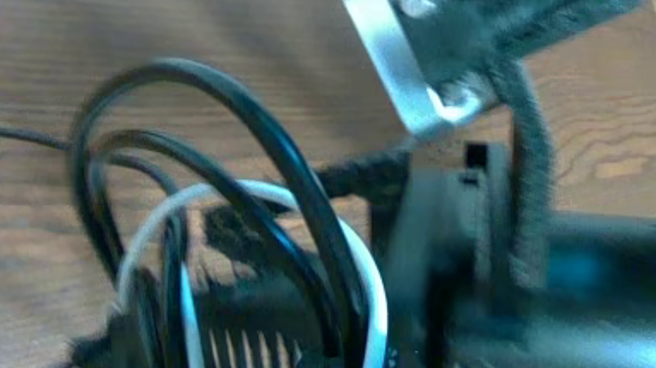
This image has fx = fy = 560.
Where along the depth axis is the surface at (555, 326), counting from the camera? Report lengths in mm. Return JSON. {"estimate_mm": 126}
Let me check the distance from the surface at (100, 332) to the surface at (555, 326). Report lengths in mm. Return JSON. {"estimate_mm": 267}
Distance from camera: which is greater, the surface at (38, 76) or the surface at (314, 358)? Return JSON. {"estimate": "surface at (38, 76)"}
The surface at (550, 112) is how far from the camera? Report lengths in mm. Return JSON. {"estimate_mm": 584}
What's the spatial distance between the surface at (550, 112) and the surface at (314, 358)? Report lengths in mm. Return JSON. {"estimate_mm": 562}
